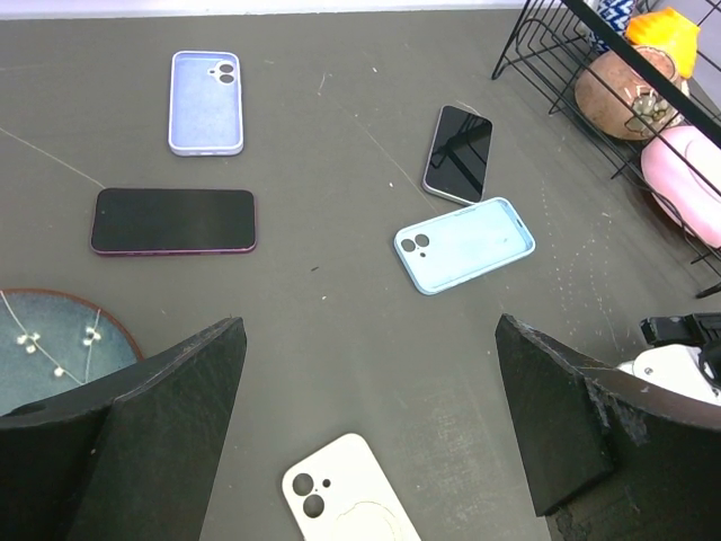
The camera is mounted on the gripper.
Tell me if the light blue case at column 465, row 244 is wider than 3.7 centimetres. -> yes
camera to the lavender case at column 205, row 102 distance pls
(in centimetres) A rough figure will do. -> About 50 centimetres from the camera.
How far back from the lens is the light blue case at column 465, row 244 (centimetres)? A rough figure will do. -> Depth: 48 centimetres.
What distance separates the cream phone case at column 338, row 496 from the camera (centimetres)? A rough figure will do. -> Maybe 34 centimetres.
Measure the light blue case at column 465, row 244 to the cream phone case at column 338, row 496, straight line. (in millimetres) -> 279 millimetres
